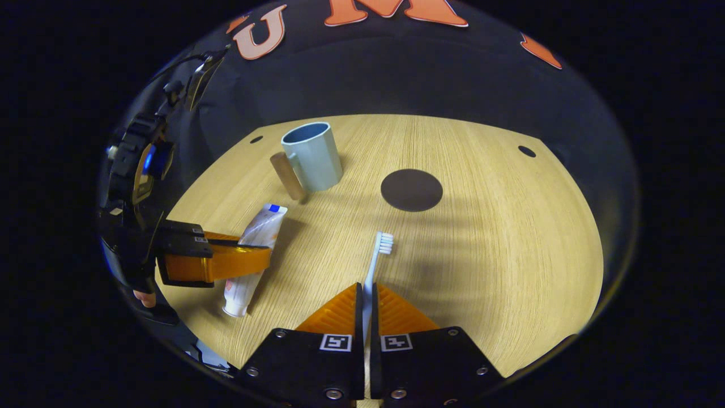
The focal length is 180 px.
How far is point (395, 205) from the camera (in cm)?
23.7
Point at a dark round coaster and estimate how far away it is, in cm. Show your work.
Location: (411, 190)
Endpoints: (380, 190), (443, 190)
Apparent size = 443 - 380 = 63 px
Physical size ≈ 9.2 cm
Depth = focal length × physical size / apparent size = 180 × 9.2 / 63 = 26.3 cm
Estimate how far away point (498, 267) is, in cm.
15.8
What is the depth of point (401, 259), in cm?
18.9
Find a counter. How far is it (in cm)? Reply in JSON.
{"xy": [481, 255], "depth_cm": 17.3}
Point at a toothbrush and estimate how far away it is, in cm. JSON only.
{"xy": [369, 280], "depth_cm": 15.1}
